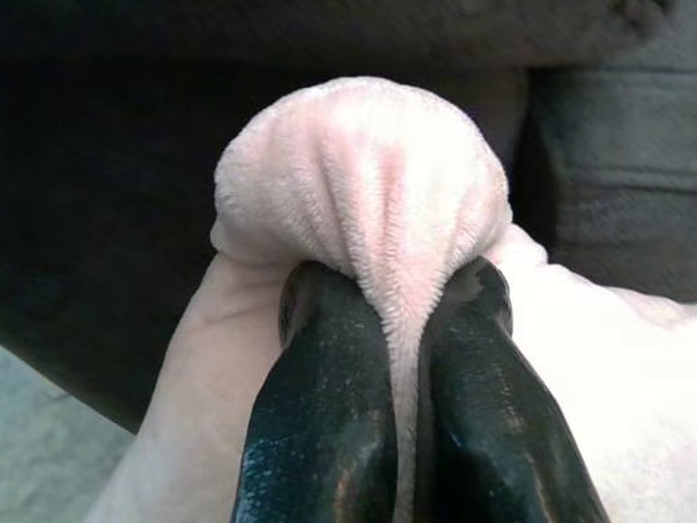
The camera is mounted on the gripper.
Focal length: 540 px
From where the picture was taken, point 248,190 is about 8.4 centimetres away.
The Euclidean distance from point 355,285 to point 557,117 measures 14.0 centimetres.
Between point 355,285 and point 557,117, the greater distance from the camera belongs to point 557,117.
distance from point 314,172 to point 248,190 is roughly 1.3 centimetres
